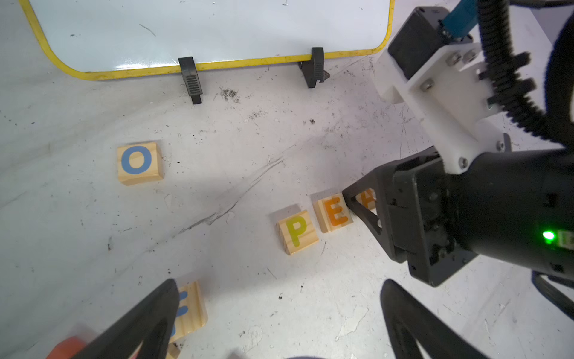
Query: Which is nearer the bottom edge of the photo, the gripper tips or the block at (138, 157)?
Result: The gripper tips.
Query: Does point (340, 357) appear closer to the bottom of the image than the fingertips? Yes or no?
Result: Yes.
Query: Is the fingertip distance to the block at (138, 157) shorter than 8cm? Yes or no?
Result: No.
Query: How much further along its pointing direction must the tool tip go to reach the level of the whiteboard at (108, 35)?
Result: 14.2cm.
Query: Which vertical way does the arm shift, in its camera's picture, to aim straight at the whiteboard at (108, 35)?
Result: Up.
